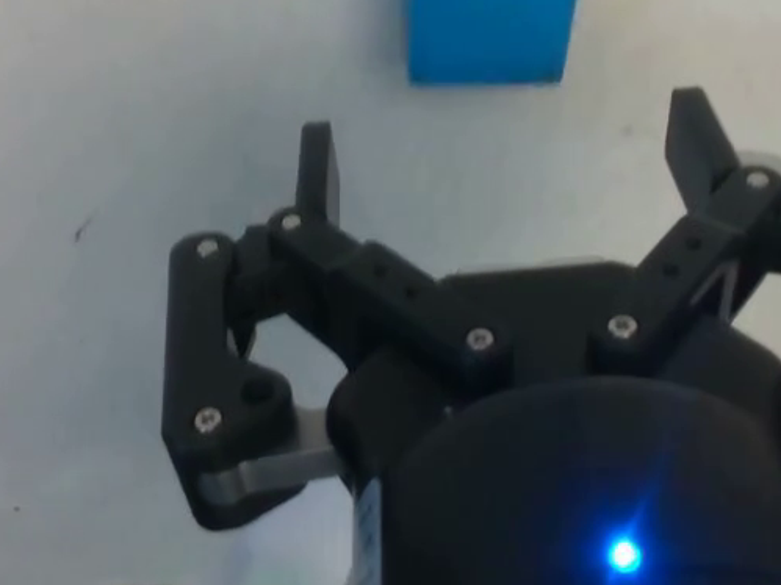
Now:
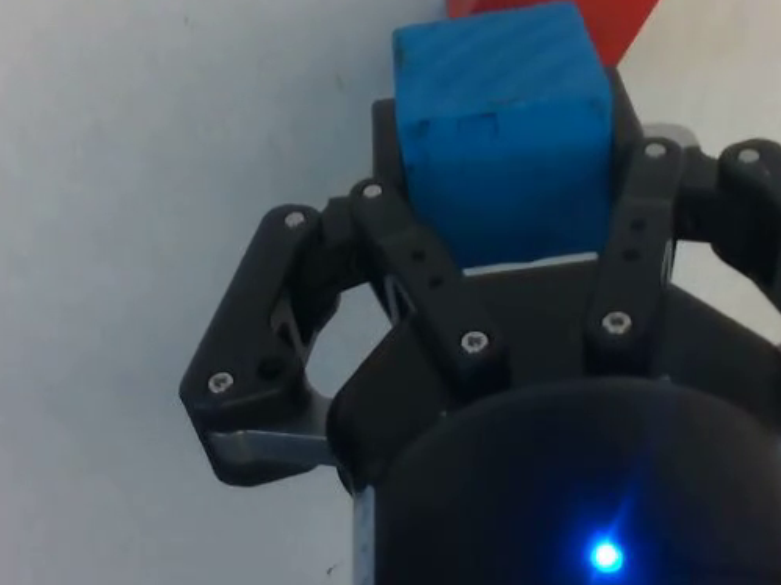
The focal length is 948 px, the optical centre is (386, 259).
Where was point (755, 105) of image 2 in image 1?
out of view
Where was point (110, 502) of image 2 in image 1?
out of view
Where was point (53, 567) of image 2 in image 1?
out of view
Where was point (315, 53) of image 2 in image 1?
out of view
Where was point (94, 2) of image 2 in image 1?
out of view
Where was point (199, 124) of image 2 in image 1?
out of view
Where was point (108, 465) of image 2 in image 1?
out of view
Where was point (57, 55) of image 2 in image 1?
out of view
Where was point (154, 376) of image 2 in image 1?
out of view
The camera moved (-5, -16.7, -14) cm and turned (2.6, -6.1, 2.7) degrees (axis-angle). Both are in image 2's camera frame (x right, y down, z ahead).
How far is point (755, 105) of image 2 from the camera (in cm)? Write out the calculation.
Match in image 1: out of view, so can't triangulate
Depth by eye ≈ 35.2 cm
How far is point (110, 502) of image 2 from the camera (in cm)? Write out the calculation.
Match in image 1: out of view, so can't triangulate
Depth by eye ≈ 51.7 cm
